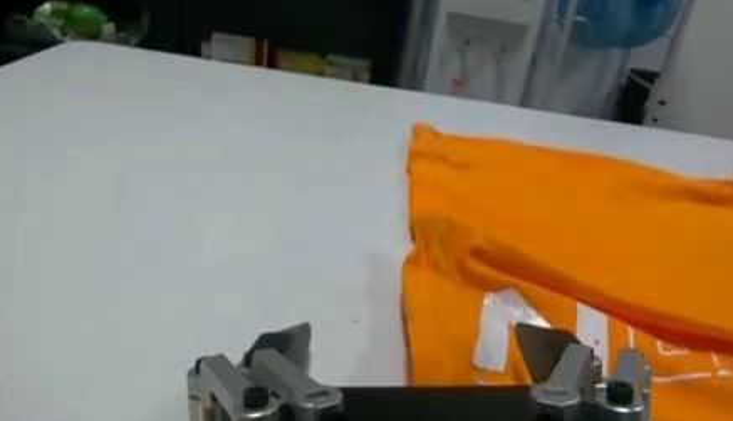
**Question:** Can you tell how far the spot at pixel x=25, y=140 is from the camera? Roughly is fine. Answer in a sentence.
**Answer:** In this image, the depth of the spot at pixel x=25, y=140 is roughly 0.37 meters.

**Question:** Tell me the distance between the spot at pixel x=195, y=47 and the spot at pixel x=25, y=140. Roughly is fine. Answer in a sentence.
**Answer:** The distance from the spot at pixel x=195, y=47 to the spot at pixel x=25, y=140 is 1.64 meters.

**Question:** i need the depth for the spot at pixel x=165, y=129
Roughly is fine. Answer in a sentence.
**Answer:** The camera depth at the spot at pixel x=165, y=129 is 0.42 meters.

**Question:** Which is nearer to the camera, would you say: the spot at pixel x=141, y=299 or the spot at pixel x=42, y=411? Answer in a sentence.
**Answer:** Of the spot at pixel x=141, y=299 and the spot at pixel x=42, y=411, the lower depth value goes to the spot at pixel x=42, y=411.

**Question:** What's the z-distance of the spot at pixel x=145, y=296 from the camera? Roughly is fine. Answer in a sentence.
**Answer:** The camera is separated from the spot at pixel x=145, y=296 by 0.25 meters.

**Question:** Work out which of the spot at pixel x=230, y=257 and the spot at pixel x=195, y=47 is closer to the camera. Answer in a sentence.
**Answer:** The spot at pixel x=230, y=257 and the spot at pixel x=195, y=47 differ in depth, and the closer of them is the spot at pixel x=230, y=257.

